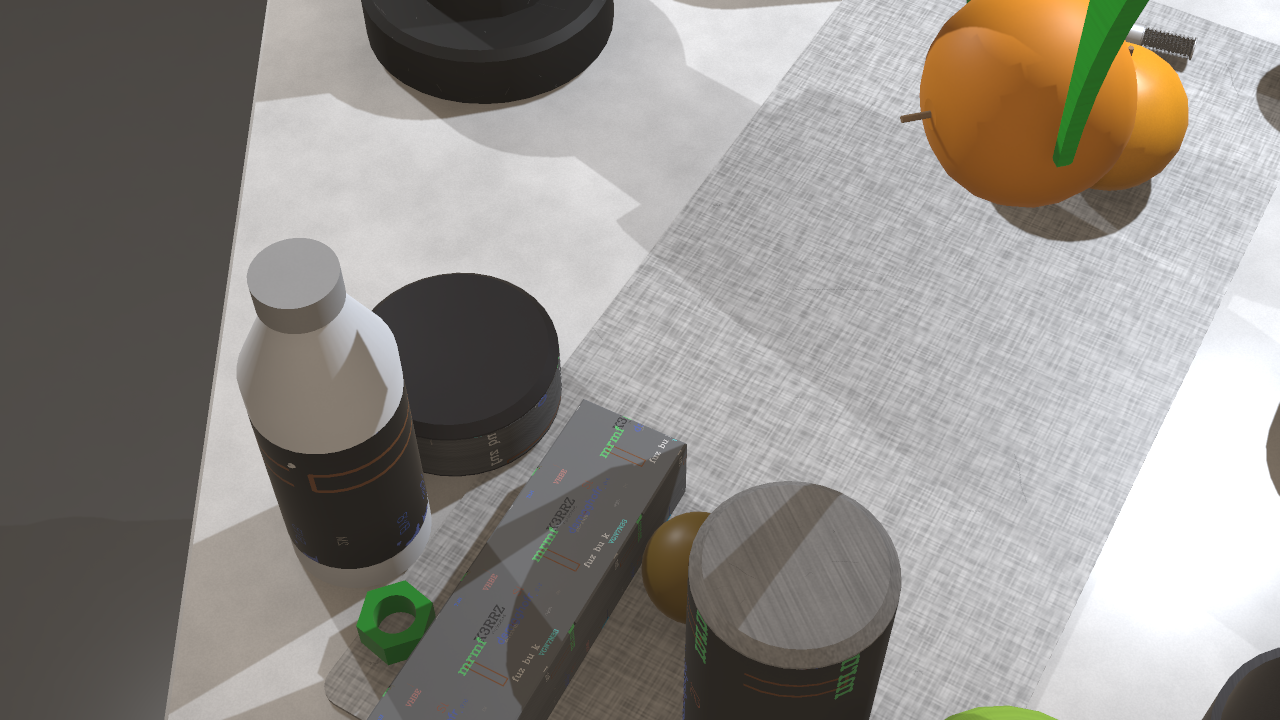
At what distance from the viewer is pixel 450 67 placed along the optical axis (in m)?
0.781

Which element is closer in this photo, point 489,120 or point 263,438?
point 263,438

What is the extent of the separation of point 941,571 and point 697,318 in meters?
0.157

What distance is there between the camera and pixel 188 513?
169.2 cm

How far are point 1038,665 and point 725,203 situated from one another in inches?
10.20

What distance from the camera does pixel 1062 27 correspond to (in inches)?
20.67

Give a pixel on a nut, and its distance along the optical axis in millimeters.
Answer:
(387,606), 629 millimeters

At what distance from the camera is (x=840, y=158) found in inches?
30.63

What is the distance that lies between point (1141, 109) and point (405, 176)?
0.334 m

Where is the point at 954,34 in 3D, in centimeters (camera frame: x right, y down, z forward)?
(10.3, -10.7, 54.2)

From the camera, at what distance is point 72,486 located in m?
1.712

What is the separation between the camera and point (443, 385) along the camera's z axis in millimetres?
656

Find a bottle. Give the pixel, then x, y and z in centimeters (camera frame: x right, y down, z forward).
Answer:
[332, 419], at (-10.3, 2.0, 55.3)

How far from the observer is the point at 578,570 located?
60.5 cm

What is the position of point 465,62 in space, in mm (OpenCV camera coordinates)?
(-82, -140, 777)

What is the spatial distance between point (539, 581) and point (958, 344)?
0.224m

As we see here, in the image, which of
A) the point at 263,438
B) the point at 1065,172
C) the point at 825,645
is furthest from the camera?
the point at 263,438

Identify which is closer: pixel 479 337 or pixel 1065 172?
pixel 1065 172

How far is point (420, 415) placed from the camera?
648mm
